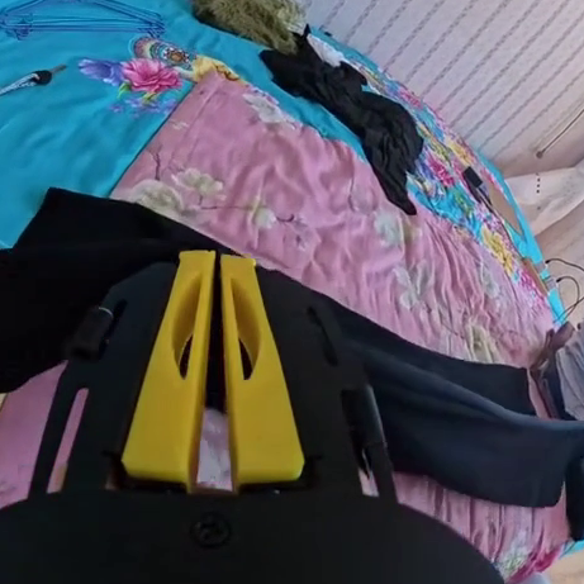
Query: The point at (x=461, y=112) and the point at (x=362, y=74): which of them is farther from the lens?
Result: the point at (x=461, y=112)
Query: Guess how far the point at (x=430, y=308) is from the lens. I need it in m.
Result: approx. 0.75 metres
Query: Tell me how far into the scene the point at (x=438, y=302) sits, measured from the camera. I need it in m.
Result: approx. 0.79 metres
